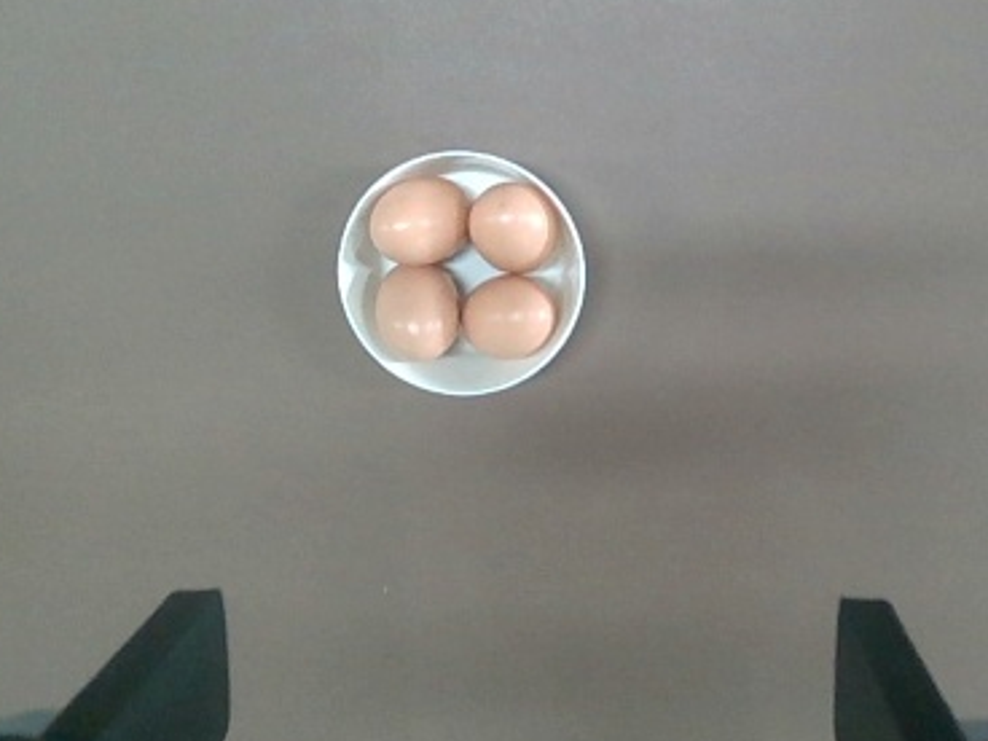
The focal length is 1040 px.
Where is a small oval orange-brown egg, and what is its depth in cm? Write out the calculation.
Position in the image: (511, 312)
Edges: (463, 316), (554, 316)
Span in pixels = 554 − 463 = 91 px
Real span ≈ 4.5 cm
Depth = focal length × real span / span in pixels = 1040 × 4.5 / 91 = 51.4 cm
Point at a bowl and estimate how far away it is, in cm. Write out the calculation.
Position in the image: (463, 371)
Edges: (461, 151), (461, 396)
Span in pixels = 396 − 151 = 245 px
Real span ≈ 12.1 cm
Depth = focal length × real span / span in pixels = 1040 × 12.1 / 245 = 51.4 cm
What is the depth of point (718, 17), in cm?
52.6
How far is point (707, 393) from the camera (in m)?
0.555
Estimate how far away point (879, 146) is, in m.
0.535
